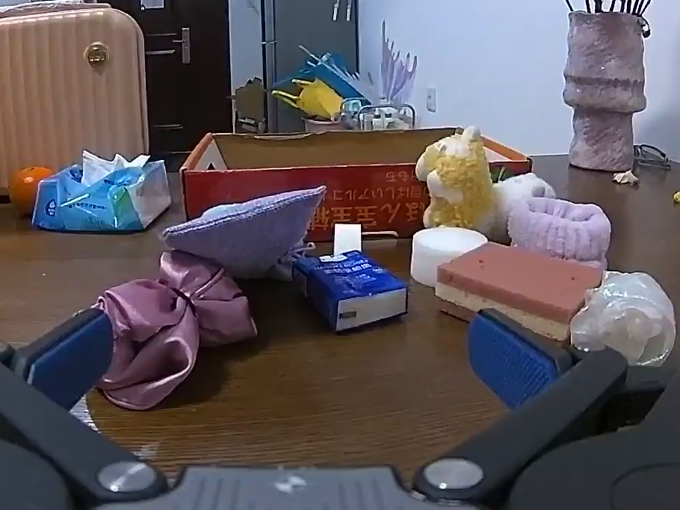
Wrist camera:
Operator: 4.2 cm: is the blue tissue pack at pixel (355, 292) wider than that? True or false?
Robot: true
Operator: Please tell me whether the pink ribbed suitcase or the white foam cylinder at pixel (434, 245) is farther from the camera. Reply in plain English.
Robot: As for the pink ribbed suitcase and the white foam cylinder at pixel (434, 245), the farther away is the pink ribbed suitcase.
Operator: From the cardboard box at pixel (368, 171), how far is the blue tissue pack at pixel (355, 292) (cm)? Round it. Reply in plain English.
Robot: The real-world distance between the cardboard box at pixel (368, 171) and the blue tissue pack at pixel (355, 292) is approximately 17 cm.
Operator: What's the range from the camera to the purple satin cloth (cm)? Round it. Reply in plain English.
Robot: The camera depth at the purple satin cloth is 30 cm.
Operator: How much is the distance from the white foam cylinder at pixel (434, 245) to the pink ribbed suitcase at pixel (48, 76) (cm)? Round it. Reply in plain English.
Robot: The real-world distance between the white foam cylinder at pixel (434, 245) and the pink ribbed suitcase at pixel (48, 76) is approximately 50 cm.
